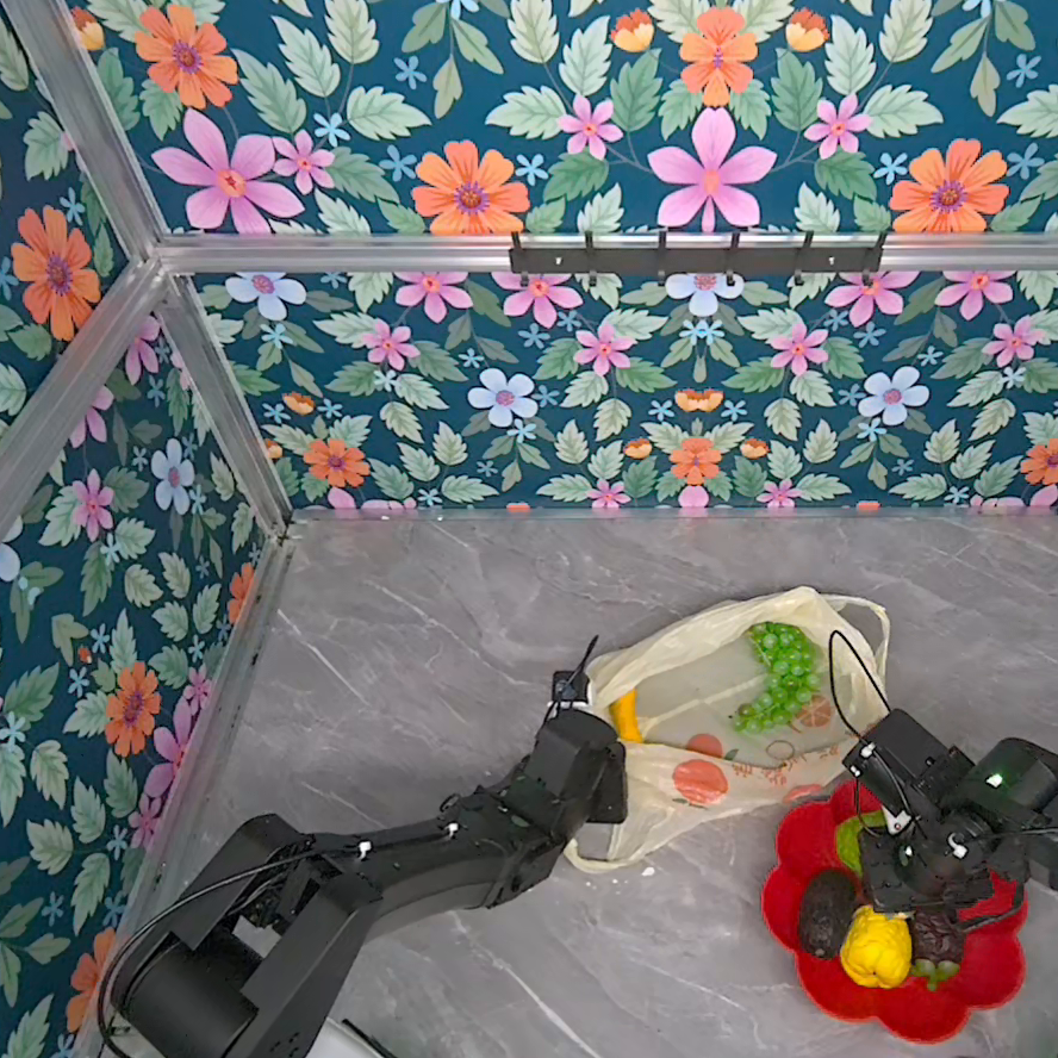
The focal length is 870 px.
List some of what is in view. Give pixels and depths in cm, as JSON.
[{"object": "black hook rail", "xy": [659, 262], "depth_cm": 93.7}]
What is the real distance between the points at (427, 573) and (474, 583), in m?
0.070
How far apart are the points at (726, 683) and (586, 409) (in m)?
0.396
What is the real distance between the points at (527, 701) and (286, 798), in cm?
28.5
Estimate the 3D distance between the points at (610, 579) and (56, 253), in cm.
67.9
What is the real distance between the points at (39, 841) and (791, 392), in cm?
94.9
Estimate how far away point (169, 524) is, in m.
1.030
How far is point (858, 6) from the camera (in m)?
0.778
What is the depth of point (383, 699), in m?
1.042
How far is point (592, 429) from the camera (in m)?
1.164
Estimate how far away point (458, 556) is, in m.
1.193
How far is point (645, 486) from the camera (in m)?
1.230
